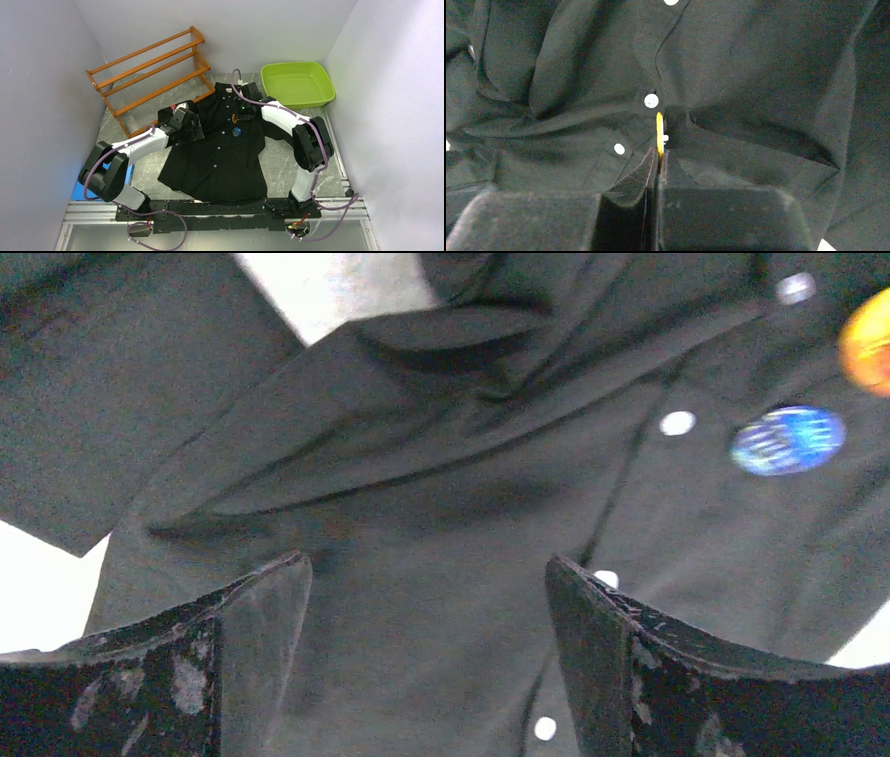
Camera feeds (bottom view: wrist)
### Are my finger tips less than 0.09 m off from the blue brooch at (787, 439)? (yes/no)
No.

